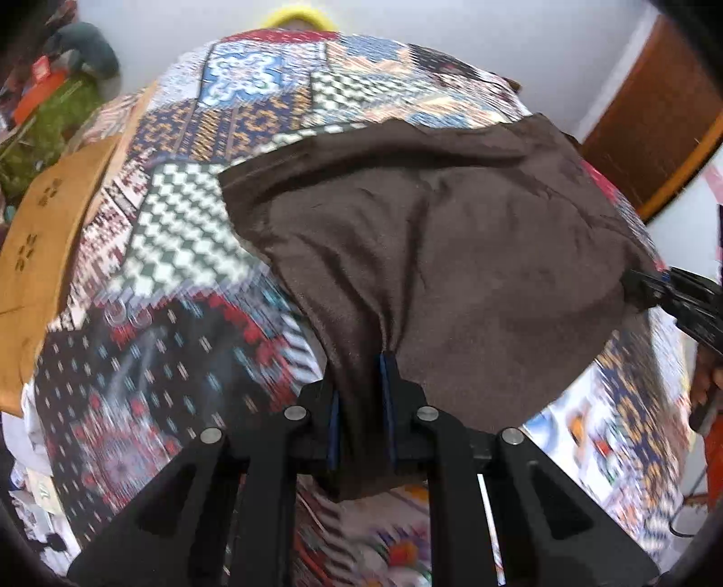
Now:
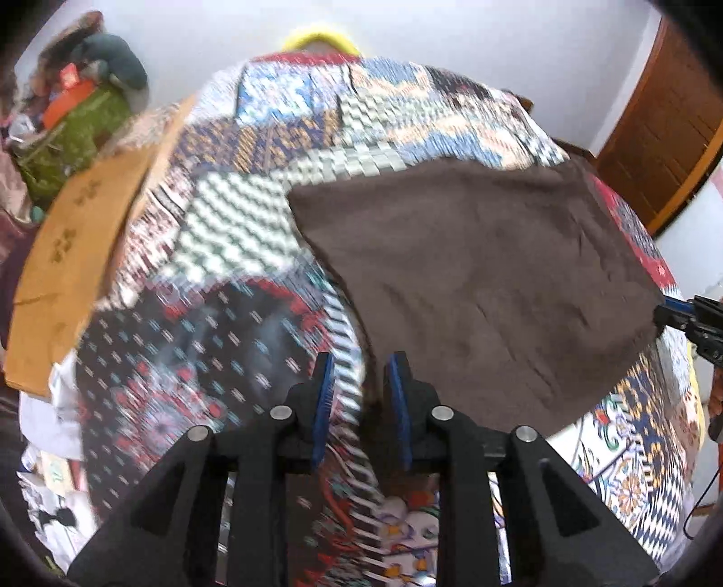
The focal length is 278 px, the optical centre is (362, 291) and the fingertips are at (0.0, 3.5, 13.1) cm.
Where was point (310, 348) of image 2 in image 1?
[267, 386]
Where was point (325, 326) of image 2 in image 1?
[284, 356]
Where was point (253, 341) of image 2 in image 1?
[204, 373]
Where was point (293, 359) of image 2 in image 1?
[250, 397]
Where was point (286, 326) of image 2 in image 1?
[239, 357]
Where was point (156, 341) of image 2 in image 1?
[106, 371]
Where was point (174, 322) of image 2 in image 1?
[121, 347]
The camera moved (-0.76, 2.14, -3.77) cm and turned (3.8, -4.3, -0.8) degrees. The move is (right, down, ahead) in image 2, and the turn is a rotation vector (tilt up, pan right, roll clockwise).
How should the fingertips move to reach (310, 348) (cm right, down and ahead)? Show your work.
Same point in image 1: (267, 386)
Lens distortion: too large to triangulate
Estimated depth ≈ 17.2 cm
Right of the camera = (x - centre x) · depth / focal length = (310 - 362) · 17.2 / 278 = -3.2 cm
Down from the camera = (y - centre y) · depth / focal length = (348 - 291) · 17.2 / 278 = 3.5 cm
From the fingertips = (right, down, depth) - fingertips = (-3.2, 3.5, 17.2) - (0.0, 3.5, 13.1) = (-3.2, 0.0, 4.1) cm
Between the fingers? no
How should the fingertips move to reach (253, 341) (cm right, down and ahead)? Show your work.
Same point in image 1: (204, 373)
Lens distortion: too large to triangulate
Estimated depth ≈ 17.5 cm
Right of the camera ≈ -7.4 cm
Down from the camera ≈ 3.4 cm
From the fingertips = (right, down, depth) - fingertips = (-7.4, 3.4, 17.5) - (0.0, 3.5, 13.1) = (-7.4, -0.1, 4.4) cm
Between the fingers? no
